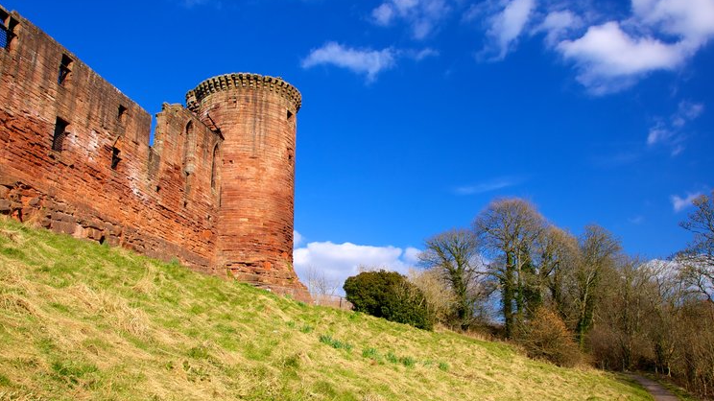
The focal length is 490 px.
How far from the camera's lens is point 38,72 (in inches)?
560

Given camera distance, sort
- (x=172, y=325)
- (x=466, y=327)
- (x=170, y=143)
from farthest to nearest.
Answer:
(x=466, y=327)
(x=170, y=143)
(x=172, y=325)

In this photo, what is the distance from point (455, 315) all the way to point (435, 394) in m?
26.4

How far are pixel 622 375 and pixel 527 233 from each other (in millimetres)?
11674

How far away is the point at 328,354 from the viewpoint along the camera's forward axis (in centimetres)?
1153

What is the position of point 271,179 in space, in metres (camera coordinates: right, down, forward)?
(-3.94, -0.94, 22.73)

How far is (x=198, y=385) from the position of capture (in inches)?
284

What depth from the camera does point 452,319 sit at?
3560 centimetres

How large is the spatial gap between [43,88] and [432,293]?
2302 cm

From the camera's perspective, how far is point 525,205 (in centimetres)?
3831

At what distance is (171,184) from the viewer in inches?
783

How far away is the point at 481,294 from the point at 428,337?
16.6 metres

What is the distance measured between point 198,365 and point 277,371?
1537 millimetres

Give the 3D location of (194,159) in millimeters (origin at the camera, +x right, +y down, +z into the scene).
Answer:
(-6956, -1735, 21233)

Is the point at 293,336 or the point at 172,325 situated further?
the point at 293,336

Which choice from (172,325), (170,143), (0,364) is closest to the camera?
(0,364)

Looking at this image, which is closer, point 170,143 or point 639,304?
point 170,143

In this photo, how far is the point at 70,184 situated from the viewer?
593 inches

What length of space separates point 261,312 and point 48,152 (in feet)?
25.3

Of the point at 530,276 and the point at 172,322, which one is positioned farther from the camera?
the point at 530,276

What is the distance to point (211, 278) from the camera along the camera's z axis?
16.1 metres

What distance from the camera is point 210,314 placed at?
11592mm

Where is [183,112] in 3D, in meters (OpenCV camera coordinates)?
(-7.29, -3.69, 20.95)
